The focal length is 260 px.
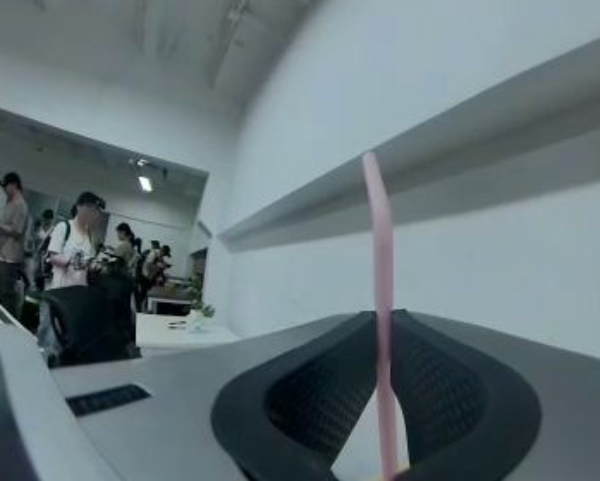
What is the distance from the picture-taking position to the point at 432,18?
16.34 inches

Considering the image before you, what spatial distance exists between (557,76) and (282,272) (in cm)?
142.6

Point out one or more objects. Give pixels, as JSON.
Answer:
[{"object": "straw", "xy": [377, 258]}]

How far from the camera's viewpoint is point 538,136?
0.336 m

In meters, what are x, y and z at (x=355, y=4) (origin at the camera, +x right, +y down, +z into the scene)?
(0.162, -1.020, 0.831)

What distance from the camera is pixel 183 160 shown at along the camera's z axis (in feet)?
9.746

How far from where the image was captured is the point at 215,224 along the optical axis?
3.105 m

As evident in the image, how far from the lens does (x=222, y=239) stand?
118.08 inches

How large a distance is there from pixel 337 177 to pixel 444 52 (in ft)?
1.662

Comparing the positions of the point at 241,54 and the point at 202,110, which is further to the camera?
the point at 202,110

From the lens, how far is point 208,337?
182.3 cm

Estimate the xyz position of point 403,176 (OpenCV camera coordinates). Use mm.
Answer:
(299, -187, 707)

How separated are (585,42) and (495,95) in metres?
0.176

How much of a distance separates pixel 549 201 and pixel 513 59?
278 mm

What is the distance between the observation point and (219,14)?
207.2 centimetres

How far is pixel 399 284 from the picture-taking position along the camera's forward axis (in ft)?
2.249

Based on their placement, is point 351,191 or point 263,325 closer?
point 351,191

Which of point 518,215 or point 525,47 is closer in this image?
point 525,47
